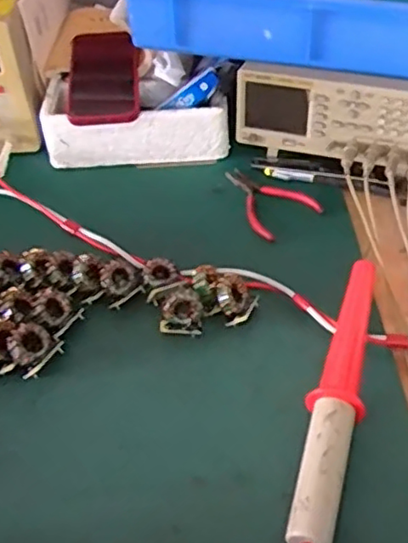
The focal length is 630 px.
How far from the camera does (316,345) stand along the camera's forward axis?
52.3 cm

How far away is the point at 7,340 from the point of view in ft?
1.71

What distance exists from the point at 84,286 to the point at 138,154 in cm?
21.8

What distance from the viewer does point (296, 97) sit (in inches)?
25.44

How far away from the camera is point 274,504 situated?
1.448ft

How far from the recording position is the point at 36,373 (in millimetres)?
528

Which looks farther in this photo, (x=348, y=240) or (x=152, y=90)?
(x=152, y=90)

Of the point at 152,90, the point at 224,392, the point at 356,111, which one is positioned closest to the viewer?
the point at 224,392

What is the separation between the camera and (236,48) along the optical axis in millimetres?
645

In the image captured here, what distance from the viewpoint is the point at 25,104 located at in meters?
0.71

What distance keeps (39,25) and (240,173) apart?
11.52 inches

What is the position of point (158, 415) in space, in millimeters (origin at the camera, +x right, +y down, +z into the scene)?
(-33, 107, 498)

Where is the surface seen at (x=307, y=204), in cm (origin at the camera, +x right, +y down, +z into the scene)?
(11.0, -7.1, 65.9)

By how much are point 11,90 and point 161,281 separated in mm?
296

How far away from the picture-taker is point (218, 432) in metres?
0.48

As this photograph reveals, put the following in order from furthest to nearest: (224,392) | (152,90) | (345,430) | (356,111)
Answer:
(152,90), (356,111), (224,392), (345,430)

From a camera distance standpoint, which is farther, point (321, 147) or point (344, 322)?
point (321, 147)

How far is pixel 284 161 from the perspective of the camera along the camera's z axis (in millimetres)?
720

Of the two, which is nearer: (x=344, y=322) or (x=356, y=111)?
(x=344, y=322)

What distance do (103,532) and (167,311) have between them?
0.17 meters

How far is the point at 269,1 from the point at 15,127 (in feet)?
1.07

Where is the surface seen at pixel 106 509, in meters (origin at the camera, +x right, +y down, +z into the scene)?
(-0.063, 0.157, 0.453)

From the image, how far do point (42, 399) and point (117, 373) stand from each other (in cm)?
5.9
